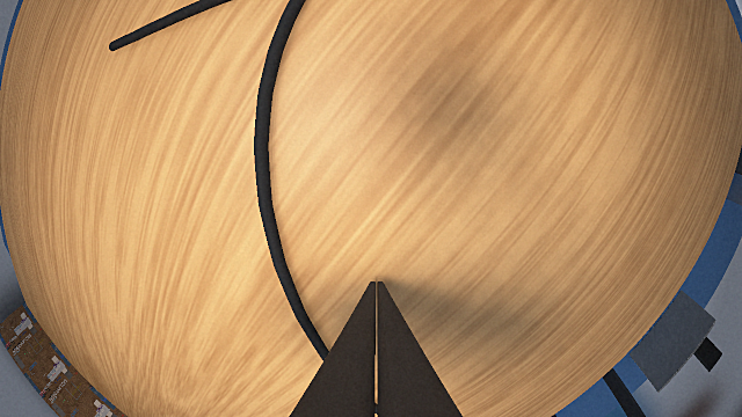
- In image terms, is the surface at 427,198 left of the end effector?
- no
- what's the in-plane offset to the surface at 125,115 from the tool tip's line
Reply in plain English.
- In the wrist camera view, aligning the jaws with the surface at 125,115 takes a move of 136 mm to the left and 90 mm up.
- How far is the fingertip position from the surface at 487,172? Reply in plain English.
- From the end effector fingertips to the surface at 487,172 it is 71 mm.
